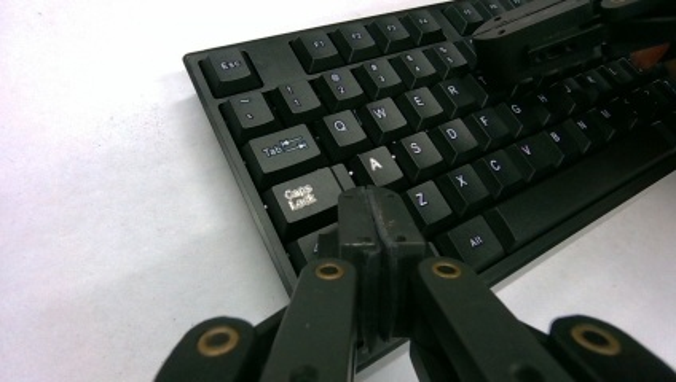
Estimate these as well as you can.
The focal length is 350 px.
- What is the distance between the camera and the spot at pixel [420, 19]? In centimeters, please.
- 16.5 centimeters
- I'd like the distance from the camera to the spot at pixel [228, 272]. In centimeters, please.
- 11.9 centimeters
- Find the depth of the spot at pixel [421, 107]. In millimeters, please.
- 141 millimeters
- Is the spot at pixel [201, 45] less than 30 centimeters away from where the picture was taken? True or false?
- True
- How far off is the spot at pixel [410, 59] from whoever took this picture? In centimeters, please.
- 15.2 centimeters
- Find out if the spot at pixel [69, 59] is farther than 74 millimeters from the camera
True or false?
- True
